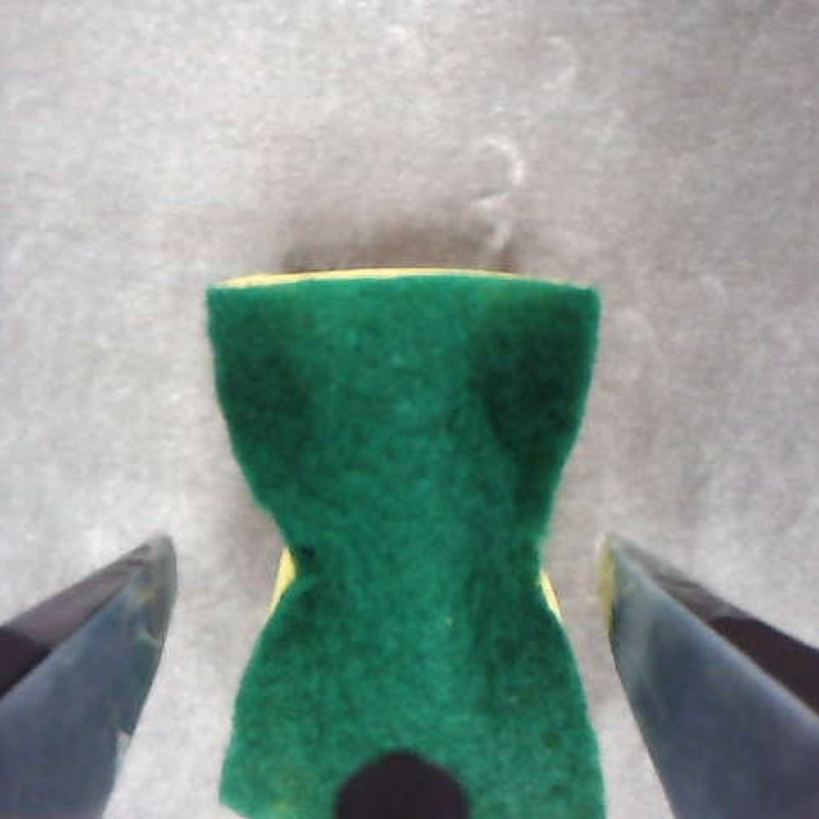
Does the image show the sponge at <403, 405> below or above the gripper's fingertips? In the image, the sponge at <403, 405> is above the gripper's fingertips.
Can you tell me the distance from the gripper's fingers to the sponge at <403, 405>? Estimated at 2.8 cm.
